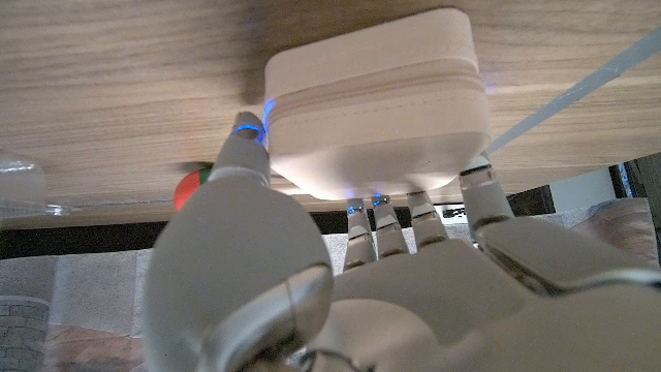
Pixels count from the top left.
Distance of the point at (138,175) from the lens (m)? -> 0.264
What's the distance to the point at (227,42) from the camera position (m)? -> 0.100
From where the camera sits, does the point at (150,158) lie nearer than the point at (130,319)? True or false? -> true
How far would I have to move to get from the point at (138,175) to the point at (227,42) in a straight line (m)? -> 0.244
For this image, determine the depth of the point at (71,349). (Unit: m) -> 0.568
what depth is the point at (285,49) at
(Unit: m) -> 0.100
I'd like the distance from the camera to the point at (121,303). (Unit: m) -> 0.577
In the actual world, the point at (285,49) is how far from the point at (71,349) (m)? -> 0.881
